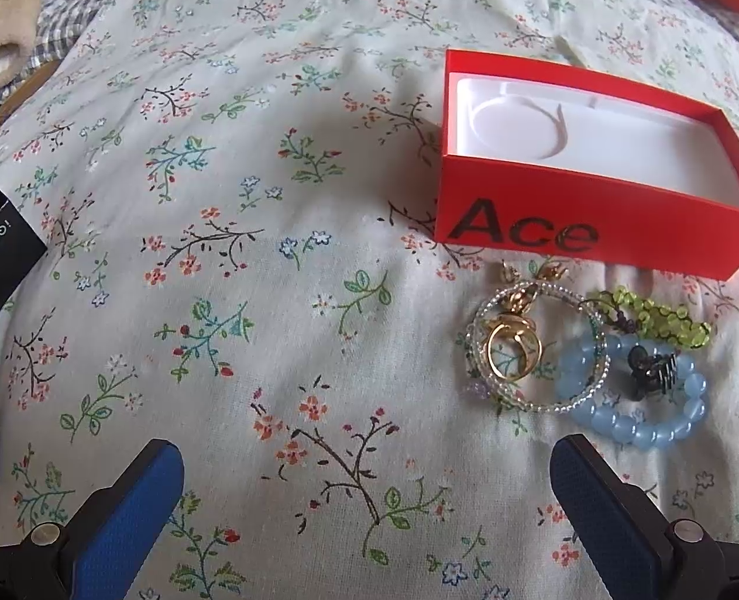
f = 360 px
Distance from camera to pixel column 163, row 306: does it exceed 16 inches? no
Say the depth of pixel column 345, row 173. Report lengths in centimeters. I'd estimate 22.4 centimeters.
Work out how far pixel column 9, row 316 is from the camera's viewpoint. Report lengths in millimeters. About 197 millimeters from the camera.
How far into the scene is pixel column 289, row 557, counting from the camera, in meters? It's roughly 0.130 meters from the lens.
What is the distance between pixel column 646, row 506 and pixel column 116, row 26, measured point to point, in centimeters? approx 64.2 centimeters
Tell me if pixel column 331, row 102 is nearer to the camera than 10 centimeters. no
